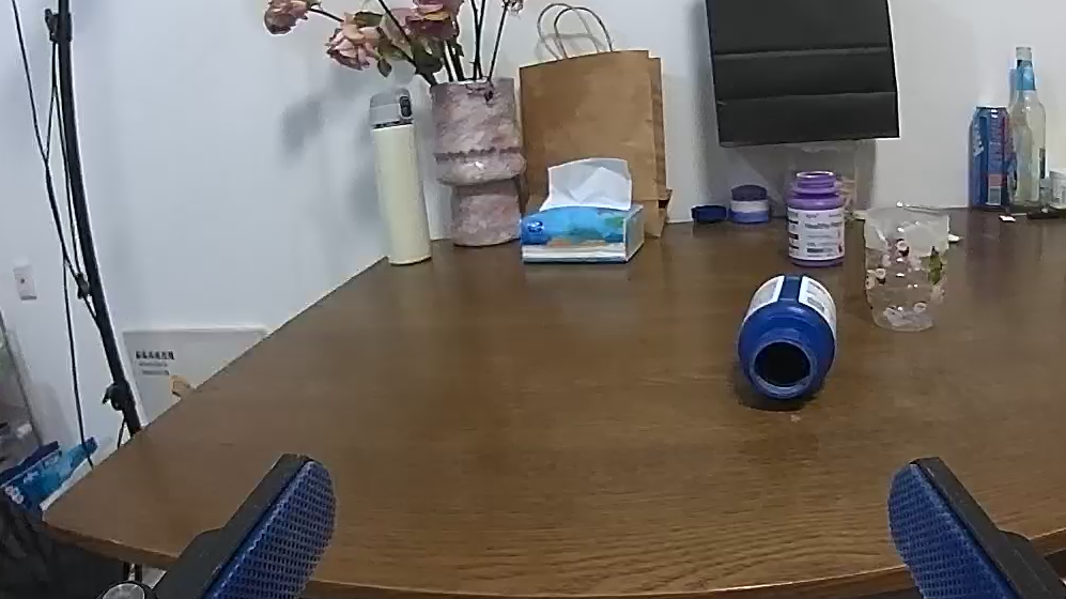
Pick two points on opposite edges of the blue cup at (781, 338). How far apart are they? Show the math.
Actual size ≈ 6.2 cm
Endpoints: (737, 338), (835, 338)
Size in pixels = 835 − 737 = 98 px
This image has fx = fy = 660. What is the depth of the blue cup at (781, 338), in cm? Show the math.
Distance from the camera = focal length × actual size / size in pixels = 660 × 6.2 / 98 = 41.8 cm
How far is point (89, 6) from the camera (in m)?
0.98
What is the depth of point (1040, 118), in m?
0.89
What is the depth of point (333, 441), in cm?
39.4
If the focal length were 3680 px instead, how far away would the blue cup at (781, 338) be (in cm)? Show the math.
Distance from the camera = focal length × actual size / size in pixels = 3680 × 6.2 / 98 = 232.8 cm
